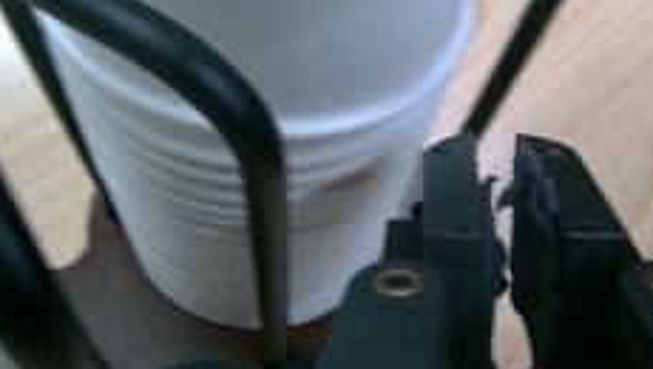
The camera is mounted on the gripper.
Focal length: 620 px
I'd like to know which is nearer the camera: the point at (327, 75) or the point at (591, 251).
point at (591, 251)
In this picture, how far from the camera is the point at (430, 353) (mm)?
60
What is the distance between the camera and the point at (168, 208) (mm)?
125
